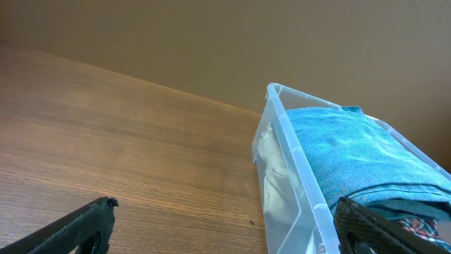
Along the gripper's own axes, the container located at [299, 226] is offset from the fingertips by 7.0cm right, 10.6cm down and 8.1cm forward.
